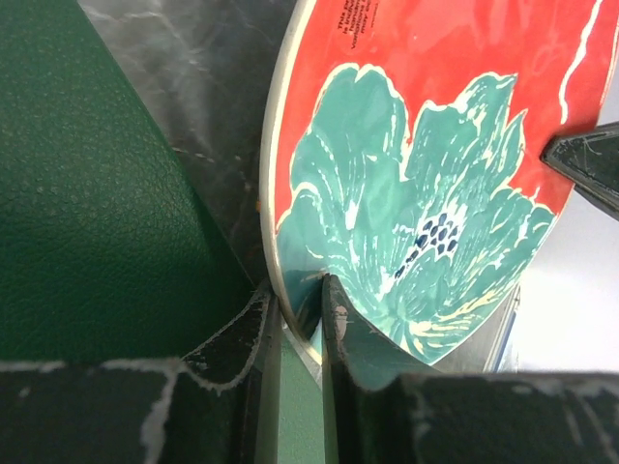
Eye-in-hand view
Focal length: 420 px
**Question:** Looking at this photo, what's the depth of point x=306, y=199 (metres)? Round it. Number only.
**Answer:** 0.12

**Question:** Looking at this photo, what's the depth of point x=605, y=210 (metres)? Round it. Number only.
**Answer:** 0.25

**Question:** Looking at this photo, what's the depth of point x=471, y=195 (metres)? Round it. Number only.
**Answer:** 0.20

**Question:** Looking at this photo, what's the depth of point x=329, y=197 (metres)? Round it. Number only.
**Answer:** 0.13

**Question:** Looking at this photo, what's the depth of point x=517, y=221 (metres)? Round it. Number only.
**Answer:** 0.24

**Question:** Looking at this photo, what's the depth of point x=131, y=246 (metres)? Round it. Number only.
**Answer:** 0.10

